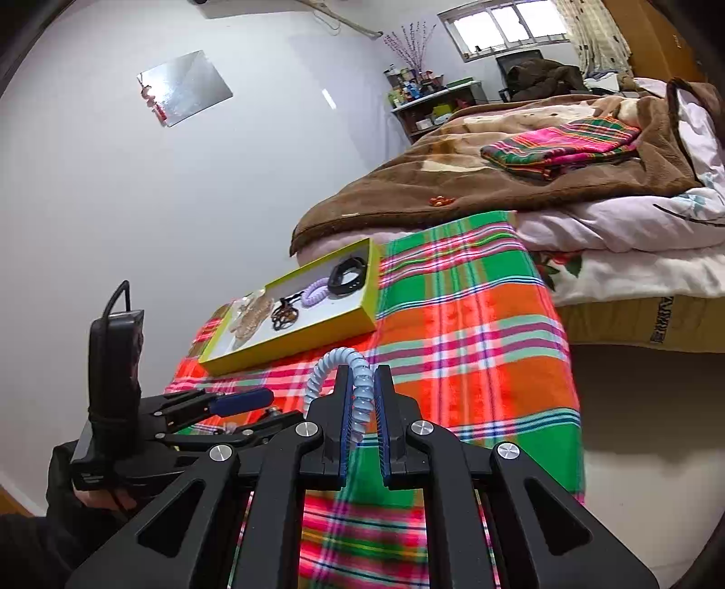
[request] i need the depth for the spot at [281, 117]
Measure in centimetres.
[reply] About 122.1 cm
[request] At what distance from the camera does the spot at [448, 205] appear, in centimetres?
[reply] About 47.9 cm
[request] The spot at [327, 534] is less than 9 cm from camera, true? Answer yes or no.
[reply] No
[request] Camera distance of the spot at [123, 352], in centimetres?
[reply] About 10.3 cm
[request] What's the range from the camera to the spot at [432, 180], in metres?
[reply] About 0.587 m
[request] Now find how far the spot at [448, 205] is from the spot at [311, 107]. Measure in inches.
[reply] About 55.4 in
